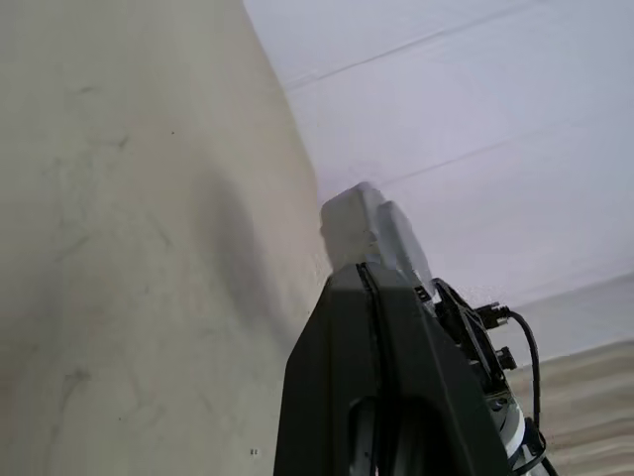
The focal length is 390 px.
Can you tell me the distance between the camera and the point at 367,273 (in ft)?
0.28

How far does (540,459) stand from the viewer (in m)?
0.25

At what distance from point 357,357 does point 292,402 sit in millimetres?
12

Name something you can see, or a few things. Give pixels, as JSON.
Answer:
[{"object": "housing", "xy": [371, 223]}]

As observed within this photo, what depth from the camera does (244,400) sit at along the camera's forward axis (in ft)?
0.67

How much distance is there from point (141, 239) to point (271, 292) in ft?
0.54

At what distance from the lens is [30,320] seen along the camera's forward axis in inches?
3.79

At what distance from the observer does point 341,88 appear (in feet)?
2.42

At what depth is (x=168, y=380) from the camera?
146 millimetres

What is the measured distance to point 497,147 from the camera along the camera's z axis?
804 millimetres

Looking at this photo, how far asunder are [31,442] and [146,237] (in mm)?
86

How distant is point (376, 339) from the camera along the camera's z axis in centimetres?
6.7

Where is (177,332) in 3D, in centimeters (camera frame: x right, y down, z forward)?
(-5.9, 3.8, 16.2)

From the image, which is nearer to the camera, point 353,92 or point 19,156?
point 19,156

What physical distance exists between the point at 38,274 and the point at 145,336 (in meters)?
0.05

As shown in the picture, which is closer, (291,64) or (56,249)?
(56,249)

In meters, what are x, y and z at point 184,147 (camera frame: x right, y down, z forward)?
(-0.079, -0.054, 0.229)

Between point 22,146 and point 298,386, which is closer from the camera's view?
point 298,386
